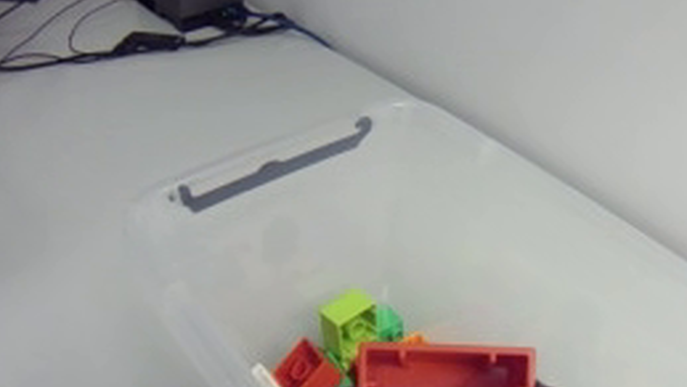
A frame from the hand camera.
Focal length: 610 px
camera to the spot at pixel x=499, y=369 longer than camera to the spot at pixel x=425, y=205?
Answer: no
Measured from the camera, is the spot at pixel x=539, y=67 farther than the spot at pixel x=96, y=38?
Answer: no
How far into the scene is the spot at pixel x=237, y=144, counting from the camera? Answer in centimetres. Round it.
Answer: about 65 centimetres
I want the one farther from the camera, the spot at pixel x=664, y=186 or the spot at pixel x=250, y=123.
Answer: the spot at pixel x=250, y=123
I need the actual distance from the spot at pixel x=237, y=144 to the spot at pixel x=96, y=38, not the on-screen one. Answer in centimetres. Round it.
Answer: about 46 centimetres
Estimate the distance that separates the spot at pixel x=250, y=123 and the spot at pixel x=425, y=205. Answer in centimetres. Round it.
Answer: about 38 centimetres
